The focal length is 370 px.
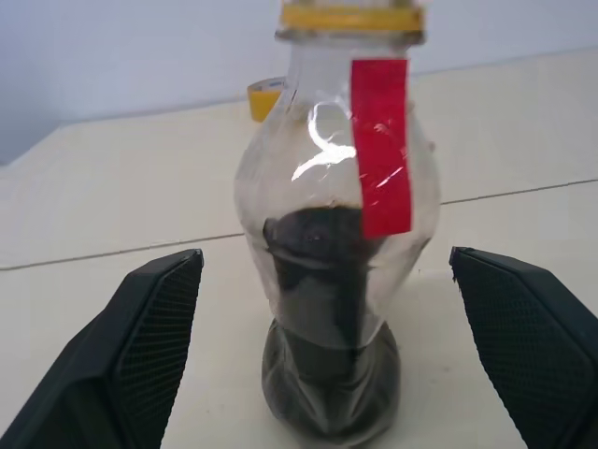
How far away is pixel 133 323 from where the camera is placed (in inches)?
2.50

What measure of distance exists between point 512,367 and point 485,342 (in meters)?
0.011

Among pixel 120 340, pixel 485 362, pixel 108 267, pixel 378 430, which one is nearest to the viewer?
pixel 120 340

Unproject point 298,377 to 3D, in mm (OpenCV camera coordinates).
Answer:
(0, 50, 123)

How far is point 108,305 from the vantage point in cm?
6.8

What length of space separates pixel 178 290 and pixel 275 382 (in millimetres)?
69

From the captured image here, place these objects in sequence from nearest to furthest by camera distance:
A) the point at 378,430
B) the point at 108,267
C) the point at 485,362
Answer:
the point at 485,362, the point at 378,430, the point at 108,267

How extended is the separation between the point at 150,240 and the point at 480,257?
23.8 cm

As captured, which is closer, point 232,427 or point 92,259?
point 232,427

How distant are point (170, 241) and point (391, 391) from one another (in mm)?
188

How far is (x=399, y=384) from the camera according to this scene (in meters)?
0.145

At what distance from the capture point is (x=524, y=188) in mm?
267

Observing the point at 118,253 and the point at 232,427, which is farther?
the point at 118,253

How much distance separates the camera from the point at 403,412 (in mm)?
140

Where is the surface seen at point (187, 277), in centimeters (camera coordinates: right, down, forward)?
(-2.7, 1.2, 8.9)

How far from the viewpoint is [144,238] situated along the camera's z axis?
10.78 inches

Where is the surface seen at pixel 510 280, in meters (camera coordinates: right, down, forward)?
(0.044, 0.011, 0.076)

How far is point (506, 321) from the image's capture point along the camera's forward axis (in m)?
0.077

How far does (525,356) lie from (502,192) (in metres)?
0.227

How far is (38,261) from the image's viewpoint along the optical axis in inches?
10.40

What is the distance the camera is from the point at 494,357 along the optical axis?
81 millimetres

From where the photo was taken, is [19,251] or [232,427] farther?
[19,251]

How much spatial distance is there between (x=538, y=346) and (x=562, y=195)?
23.9cm
